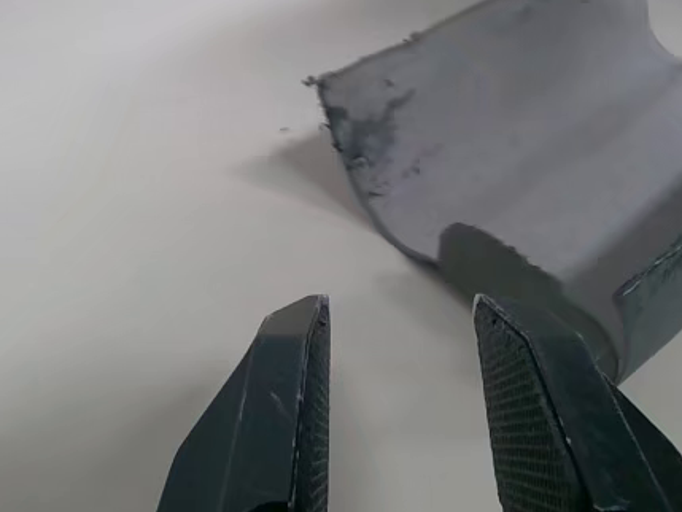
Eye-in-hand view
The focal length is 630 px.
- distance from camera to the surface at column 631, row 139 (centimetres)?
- Approximately 20.1cm.
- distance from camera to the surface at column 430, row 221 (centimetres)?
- Approximately 18.2cm.
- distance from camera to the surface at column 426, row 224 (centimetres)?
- Approximately 18.2cm.
